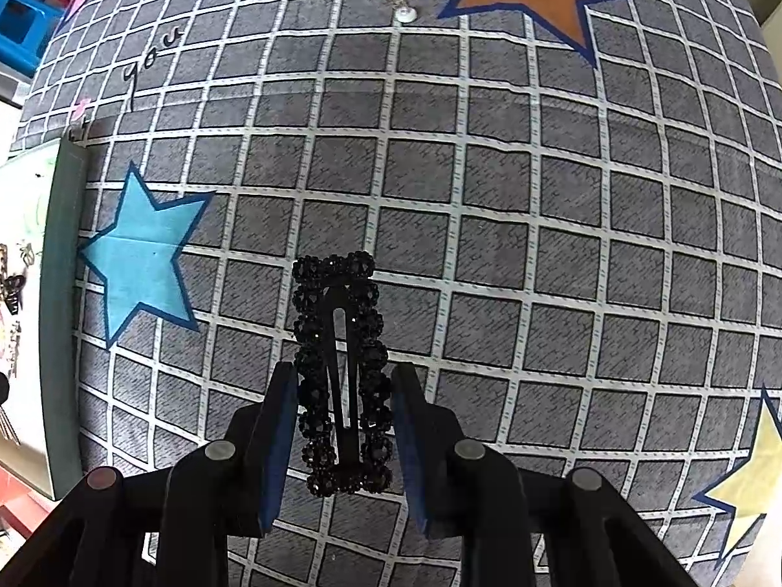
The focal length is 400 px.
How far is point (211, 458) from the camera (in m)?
0.075
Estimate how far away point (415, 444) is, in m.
0.082
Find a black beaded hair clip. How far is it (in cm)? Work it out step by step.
Pixel: (332, 282)
Edges: (300, 376), (383, 371)
Size in pixels = sqrt((383 - 300)^2 + (376 - 371)^2) = 83 px
True size ≈ 2.5 cm
Depth = focal length * true size / size in pixels = 400 * 2.5 / 83 = 12.0 cm
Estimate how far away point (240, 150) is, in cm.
23.3
